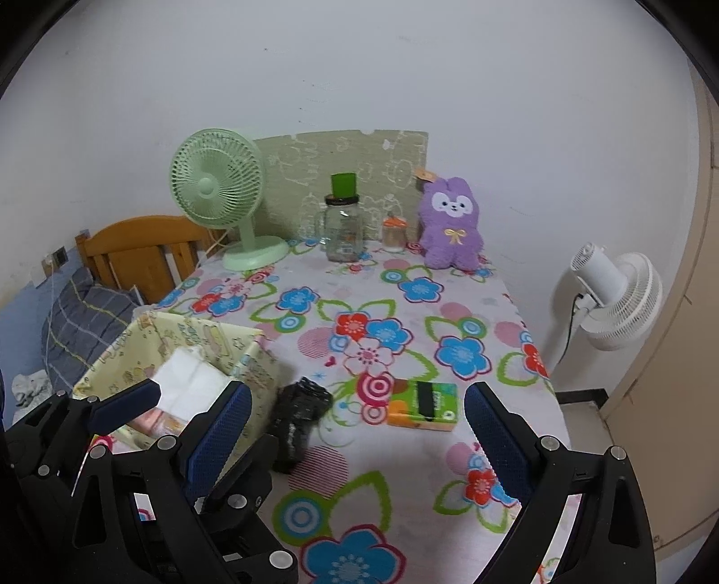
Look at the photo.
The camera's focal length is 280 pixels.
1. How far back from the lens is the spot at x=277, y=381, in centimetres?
28.3 centimetres
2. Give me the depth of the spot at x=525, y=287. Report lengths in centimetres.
71.4 centimetres
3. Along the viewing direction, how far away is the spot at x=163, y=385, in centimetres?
20.7 centimetres
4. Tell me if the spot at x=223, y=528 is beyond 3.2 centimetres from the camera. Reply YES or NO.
YES
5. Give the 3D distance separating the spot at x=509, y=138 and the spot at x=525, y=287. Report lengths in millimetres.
428 millimetres
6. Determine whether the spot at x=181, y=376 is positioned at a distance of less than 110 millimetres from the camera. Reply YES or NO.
NO
